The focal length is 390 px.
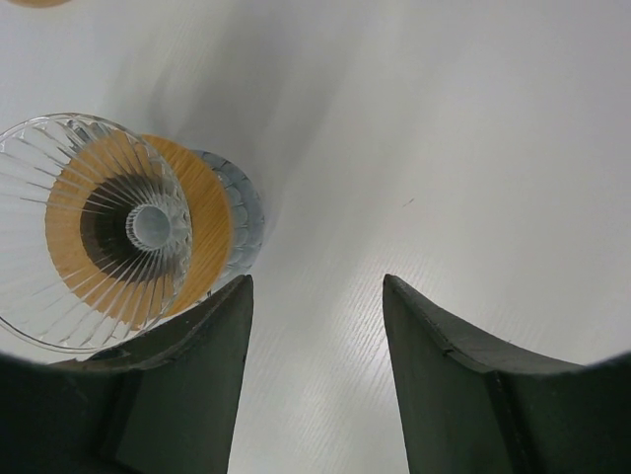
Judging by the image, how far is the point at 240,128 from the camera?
0.30m

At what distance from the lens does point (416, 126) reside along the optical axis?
0.30 m

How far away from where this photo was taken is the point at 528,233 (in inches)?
12.00

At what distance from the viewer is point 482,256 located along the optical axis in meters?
0.31

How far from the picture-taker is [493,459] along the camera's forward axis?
0.204ft

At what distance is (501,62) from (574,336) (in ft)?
0.74

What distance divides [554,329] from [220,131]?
0.31 meters

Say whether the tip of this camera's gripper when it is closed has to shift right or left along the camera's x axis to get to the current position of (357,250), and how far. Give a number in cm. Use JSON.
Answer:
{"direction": "right", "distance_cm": 3.1}

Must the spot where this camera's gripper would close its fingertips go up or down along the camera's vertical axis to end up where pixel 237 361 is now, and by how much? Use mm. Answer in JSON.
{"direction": "down", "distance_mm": 22}

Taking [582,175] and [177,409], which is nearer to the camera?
[177,409]

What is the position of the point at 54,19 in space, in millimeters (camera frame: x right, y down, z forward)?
(-210, -174, 302)

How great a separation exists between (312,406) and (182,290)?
6.73 inches

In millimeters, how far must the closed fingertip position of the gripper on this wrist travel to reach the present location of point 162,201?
111

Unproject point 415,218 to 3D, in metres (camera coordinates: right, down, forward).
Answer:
(0.076, -0.017, 0.305)

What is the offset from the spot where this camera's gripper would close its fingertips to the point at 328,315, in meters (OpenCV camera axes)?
(0.008, 0.044, 0.161)

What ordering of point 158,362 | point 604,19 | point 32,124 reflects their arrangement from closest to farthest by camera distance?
point 158,362 → point 32,124 → point 604,19

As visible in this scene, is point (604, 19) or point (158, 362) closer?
point (158, 362)

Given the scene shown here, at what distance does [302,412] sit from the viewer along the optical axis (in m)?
0.32

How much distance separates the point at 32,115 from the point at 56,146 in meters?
0.19

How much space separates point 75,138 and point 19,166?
25 mm

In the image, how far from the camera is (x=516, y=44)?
29.8 cm

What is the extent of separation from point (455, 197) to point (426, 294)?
0.08 meters

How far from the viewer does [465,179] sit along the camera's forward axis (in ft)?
0.99

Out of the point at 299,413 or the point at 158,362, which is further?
the point at 299,413

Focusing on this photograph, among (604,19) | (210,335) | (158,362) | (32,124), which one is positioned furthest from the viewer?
(604,19)

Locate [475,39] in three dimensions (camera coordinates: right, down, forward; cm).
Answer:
(12.1, -15.6, 29.8)

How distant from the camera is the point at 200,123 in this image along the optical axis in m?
0.30
